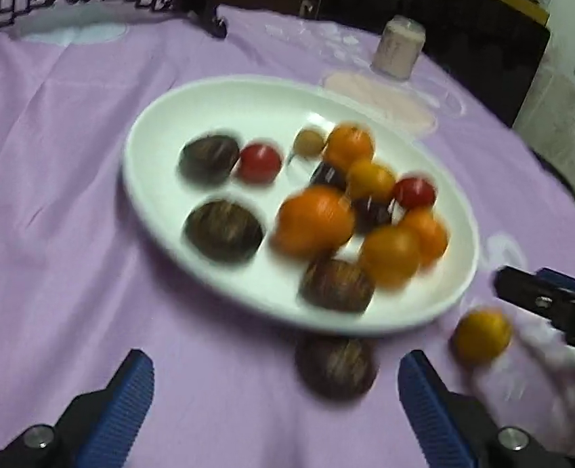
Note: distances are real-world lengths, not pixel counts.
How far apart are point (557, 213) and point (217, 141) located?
412mm

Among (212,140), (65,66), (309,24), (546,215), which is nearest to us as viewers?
(212,140)

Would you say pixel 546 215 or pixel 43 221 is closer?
pixel 43 221

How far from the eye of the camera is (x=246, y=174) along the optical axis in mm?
280

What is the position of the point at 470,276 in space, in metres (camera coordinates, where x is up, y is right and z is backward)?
(-0.026, 0.118, -0.248)

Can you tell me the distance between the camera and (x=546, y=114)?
4.826 ft

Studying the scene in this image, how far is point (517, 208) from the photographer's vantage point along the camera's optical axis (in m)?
0.405

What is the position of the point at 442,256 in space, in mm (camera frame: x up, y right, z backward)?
(-16, 111, -284)

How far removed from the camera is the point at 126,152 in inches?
9.20

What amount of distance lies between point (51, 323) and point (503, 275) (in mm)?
237

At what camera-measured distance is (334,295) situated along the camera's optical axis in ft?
0.710

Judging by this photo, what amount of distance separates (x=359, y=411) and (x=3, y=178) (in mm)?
264

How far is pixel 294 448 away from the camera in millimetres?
174

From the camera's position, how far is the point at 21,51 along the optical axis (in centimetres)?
36.9

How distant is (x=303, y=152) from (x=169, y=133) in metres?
0.108

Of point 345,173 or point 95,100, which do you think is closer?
point 345,173

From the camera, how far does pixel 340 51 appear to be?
2.041 ft

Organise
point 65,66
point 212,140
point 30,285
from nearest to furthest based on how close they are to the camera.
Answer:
point 30,285 < point 212,140 < point 65,66

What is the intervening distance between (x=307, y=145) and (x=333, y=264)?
0.135 m

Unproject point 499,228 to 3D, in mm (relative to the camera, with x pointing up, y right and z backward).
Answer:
(7, 205, -366)

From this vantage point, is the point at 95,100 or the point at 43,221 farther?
the point at 95,100

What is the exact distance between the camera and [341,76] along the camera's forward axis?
526 millimetres

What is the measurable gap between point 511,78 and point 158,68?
1522mm
